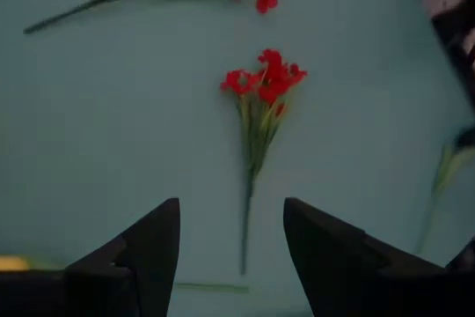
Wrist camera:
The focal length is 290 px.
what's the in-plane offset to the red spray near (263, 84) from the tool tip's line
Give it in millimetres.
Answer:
Right: 70 mm / up: 19 mm
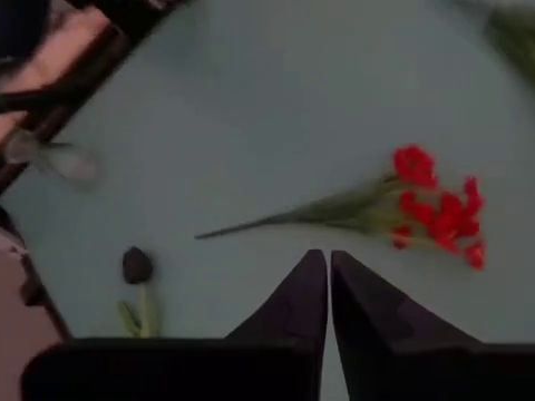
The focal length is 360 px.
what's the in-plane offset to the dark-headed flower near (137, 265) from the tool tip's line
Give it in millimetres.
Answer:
Left: 203 mm / down: 171 mm
